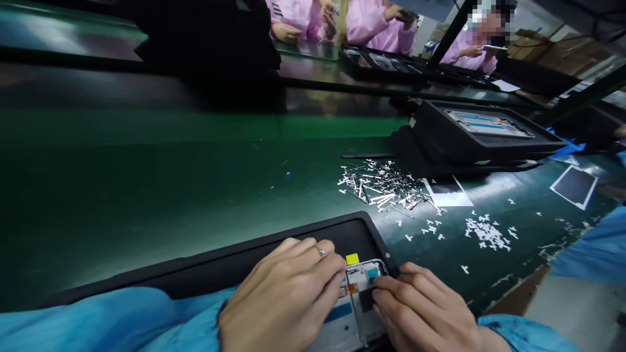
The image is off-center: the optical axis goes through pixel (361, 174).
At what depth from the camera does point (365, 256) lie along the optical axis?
175 millimetres

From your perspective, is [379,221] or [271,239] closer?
[271,239]

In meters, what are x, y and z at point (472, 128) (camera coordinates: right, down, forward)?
(0.165, -0.091, 0.228)

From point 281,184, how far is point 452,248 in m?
0.274

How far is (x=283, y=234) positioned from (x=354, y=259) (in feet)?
0.282

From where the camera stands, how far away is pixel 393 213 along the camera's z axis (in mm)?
231

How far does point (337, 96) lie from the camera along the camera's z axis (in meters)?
1.346

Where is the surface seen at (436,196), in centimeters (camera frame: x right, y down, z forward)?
(13.5, 5.3, 27.5)

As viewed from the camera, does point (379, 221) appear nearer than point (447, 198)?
Yes

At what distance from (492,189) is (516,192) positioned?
0.067 meters

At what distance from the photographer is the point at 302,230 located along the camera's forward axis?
0.175 meters

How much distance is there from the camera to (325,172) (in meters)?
0.253

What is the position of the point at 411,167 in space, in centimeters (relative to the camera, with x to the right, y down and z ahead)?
(10.1, -2.0, 30.6)

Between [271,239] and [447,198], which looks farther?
[447,198]

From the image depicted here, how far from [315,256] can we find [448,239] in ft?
0.658

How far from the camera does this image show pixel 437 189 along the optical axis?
28.8cm

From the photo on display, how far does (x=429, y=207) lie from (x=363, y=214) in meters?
0.127

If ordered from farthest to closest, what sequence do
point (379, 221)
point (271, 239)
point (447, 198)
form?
1. point (447, 198)
2. point (379, 221)
3. point (271, 239)

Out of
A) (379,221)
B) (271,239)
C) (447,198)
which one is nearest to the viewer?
(271,239)

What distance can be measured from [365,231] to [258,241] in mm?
116

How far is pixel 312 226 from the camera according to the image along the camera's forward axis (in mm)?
179

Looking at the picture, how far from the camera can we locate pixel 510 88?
1124 millimetres

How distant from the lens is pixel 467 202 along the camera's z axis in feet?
0.935
